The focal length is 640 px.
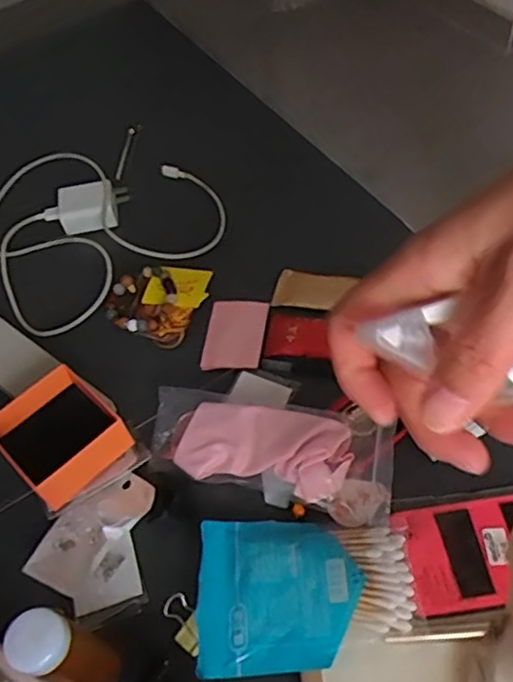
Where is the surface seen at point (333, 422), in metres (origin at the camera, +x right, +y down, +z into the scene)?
(0.057, 0.060, 0.467)

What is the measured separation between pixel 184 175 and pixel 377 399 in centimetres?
52.0

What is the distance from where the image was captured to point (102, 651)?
14.52 inches

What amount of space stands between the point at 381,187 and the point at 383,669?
4.745 feet

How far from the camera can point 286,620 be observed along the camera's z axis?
1.312 ft

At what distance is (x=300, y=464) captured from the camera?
0.454 meters

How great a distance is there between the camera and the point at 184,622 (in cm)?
41.9

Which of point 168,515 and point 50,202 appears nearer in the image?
point 168,515

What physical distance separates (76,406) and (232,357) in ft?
0.435

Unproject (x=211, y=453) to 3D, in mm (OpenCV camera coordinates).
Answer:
(-33, 84, 475)

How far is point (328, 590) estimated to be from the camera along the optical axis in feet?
1.340

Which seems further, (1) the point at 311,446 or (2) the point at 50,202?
(2) the point at 50,202

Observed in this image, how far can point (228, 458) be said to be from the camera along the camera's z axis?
1.548 ft

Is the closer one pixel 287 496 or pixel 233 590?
pixel 233 590

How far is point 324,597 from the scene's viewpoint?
406 millimetres

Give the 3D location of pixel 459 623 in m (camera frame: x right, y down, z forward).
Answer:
(0.130, 0.181, 0.402)

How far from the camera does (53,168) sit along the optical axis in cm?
67.5

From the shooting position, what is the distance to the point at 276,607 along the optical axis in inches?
15.93

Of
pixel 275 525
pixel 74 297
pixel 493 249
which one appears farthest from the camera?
pixel 74 297

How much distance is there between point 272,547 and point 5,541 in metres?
0.207

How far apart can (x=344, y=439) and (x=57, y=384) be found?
0.226 metres

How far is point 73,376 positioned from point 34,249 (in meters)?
0.186

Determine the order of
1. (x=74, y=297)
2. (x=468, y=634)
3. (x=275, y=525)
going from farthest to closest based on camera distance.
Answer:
(x=74, y=297) > (x=275, y=525) > (x=468, y=634)
